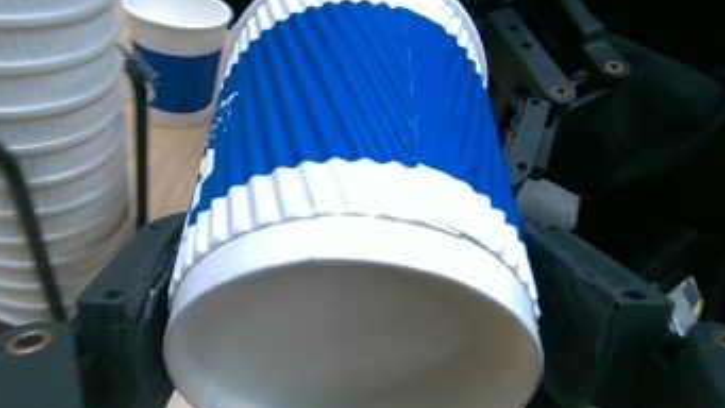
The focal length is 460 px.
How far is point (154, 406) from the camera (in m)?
0.08
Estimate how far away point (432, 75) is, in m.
0.08
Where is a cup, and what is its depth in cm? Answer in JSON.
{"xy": [358, 151], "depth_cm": 6.7}
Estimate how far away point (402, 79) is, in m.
0.08
